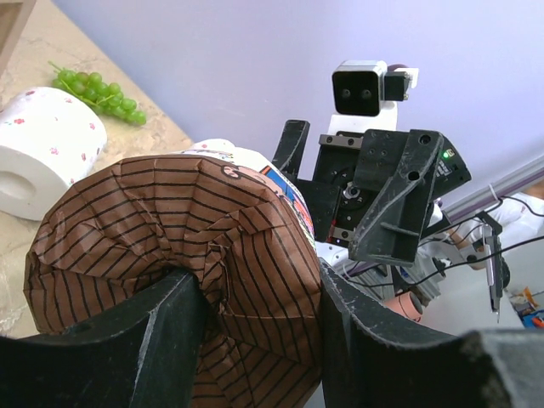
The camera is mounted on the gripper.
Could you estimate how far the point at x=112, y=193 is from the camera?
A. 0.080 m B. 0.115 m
B
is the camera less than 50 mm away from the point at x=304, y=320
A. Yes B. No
B
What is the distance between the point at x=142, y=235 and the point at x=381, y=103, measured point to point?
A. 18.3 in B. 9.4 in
B
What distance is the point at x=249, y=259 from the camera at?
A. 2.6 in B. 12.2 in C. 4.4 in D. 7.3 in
C
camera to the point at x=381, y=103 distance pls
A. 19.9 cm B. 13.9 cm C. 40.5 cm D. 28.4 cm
D
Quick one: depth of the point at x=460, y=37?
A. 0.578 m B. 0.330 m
A
